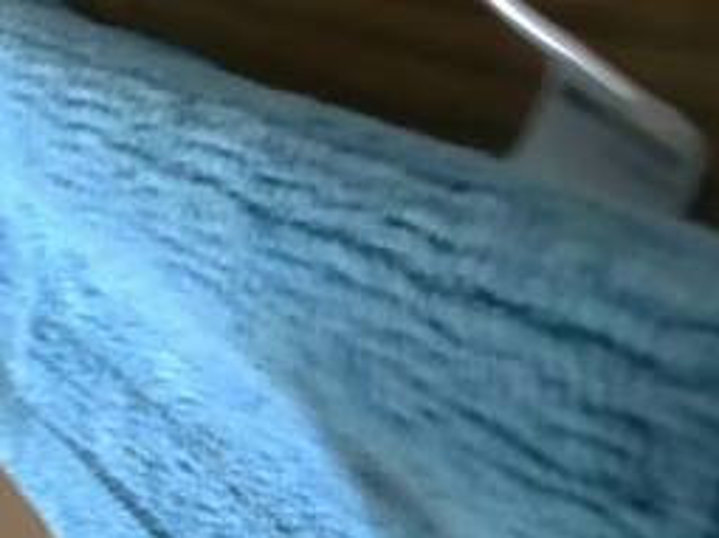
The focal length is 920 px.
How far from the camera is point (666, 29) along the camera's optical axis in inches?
3.57

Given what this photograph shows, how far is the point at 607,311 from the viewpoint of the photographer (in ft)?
0.228

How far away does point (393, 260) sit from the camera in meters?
0.085

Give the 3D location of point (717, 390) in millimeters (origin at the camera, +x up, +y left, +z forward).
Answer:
(-8, -25, 64)

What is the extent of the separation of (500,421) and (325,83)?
0.068 m

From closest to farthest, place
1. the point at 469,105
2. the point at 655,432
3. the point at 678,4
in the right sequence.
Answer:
the point at 655,432, the point at 678,4, the point at 469,105

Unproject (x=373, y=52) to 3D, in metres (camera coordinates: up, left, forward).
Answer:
(0.028, -0.002, 0.122)

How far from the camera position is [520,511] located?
7.7 centimetres

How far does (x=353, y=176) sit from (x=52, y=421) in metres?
0.114

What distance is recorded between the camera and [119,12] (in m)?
0.175

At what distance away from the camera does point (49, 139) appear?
13.7cm

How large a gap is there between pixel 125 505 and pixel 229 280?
71mm

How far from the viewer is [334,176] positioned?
0.301 feet

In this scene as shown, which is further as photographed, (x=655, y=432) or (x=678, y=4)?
(x=678, y=4)

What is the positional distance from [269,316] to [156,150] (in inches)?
1.16

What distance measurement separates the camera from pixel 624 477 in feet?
0.227

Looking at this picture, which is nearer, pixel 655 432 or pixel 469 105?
pixel 655 432

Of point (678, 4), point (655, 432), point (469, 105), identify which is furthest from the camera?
point (469, 105)

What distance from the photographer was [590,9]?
0.097 metres

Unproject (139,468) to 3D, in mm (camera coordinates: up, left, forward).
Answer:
(-34, 38, 152)

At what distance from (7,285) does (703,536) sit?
166 millimetres

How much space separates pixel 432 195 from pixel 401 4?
4.4 centimetres
